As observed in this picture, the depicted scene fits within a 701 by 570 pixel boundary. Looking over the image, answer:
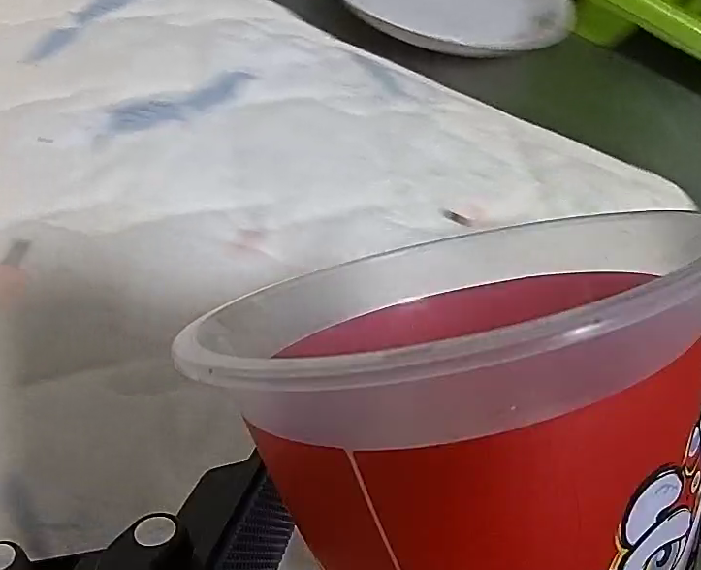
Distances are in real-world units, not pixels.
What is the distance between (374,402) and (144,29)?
1.071ft

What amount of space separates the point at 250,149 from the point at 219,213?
1.60 inches

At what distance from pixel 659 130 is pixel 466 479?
378 millimetres

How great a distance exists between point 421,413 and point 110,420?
17.9cm

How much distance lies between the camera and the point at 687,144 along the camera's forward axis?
0.36m

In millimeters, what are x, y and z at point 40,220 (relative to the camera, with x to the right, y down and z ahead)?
(-145, -27, 248)

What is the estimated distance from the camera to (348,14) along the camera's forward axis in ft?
1.22

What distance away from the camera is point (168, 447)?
20.8 cm

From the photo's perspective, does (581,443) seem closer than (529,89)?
Yes

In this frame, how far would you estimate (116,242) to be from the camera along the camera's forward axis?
0.25 metres

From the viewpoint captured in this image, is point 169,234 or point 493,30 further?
point 493,30

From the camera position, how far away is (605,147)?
13.52 inches

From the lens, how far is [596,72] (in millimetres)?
383

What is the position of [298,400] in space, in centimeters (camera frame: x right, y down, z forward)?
(-0.7, 1.4, 7.5)

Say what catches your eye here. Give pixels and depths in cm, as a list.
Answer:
- red plastic cup (492,502): 6.7 cm

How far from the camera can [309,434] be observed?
0.07m

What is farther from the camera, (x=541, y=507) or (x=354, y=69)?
(x=354, y=69)

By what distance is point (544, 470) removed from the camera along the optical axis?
6.6 cm
